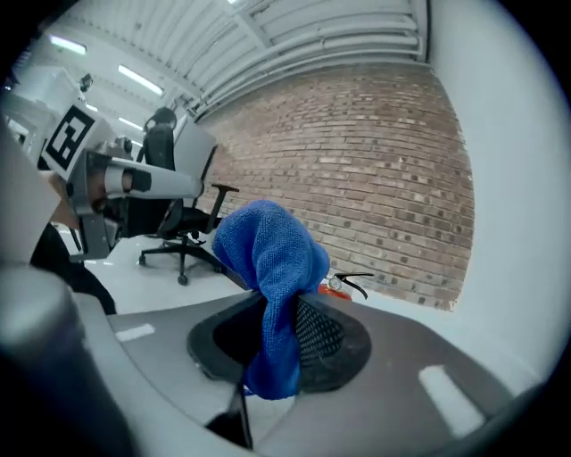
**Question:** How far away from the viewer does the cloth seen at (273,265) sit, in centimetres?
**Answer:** Depth: 9.6 cm.

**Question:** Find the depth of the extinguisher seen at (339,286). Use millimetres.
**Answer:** 324 mm.

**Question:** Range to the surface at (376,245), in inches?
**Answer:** 24.5 in from the camera.

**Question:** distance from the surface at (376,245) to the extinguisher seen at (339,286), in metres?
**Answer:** 0.459 m

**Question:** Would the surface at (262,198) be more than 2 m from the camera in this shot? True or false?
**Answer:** false

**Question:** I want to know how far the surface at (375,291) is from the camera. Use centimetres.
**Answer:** I'd say 58.5 cm.

